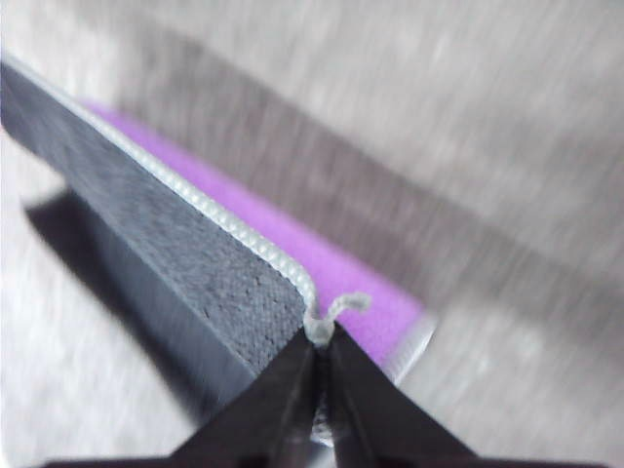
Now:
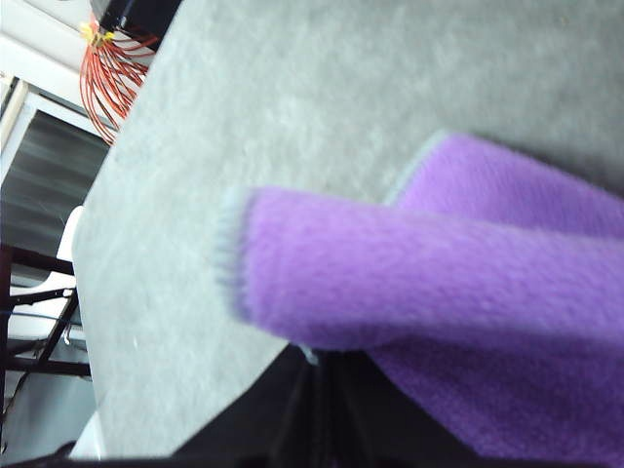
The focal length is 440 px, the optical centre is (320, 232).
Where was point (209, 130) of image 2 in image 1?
out of view
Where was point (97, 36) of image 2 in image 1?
out of view
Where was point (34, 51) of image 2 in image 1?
out of view
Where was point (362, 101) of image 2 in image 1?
[58, 45]
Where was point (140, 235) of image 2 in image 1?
out of view
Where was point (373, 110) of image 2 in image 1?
[66, 53]
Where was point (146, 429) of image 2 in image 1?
out of view
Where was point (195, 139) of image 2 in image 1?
out of view
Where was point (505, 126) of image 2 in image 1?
[130, 73]
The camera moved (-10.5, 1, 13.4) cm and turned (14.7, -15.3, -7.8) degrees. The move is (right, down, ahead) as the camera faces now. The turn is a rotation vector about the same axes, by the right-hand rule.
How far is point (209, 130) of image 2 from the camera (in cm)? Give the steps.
Same point in image 1: out of view, so can't triangulate
Depth by eye ≈ 38.9 cm
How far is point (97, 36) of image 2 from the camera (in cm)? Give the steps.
Same point in image 1: out of view, so can't triangulate
Depth by eye ≈ 141.4 cm
